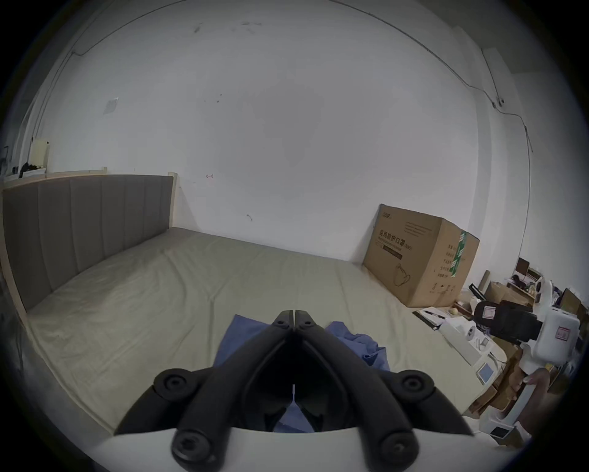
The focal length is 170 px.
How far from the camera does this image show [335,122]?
103.9cm

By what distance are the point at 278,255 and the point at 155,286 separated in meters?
0.721

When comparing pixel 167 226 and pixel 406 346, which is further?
pixel 167 226

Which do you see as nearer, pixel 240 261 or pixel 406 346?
pixel 406 346

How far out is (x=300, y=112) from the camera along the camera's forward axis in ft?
3.279

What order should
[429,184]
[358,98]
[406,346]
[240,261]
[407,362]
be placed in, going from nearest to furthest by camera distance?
[407,362], [406,346], [240,261], [358,98], [429,184]

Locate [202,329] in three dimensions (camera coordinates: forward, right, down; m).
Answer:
(0.379, -0.246, 0.247)

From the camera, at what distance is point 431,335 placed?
1.719ft

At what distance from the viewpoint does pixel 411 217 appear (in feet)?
2.915

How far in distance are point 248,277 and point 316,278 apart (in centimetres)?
35.5

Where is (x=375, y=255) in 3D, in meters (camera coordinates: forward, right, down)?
(1.185, 0.593, 0.137)

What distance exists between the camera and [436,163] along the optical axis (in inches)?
45.83

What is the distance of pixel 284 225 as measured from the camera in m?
1.196

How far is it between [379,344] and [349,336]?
0.115 meters

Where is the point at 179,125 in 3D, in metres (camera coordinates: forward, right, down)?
(0.906, -0.831, -0.803)

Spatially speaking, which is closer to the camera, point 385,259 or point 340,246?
point 385,259

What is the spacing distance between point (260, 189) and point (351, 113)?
875mm

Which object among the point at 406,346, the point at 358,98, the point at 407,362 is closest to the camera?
the point at 407,362

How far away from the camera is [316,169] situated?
1.121 metres

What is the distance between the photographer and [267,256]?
101.2 cm

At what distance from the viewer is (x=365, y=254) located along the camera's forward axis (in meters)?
1.323

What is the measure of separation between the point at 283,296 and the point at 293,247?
61.3cm

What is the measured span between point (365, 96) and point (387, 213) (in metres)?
0.933
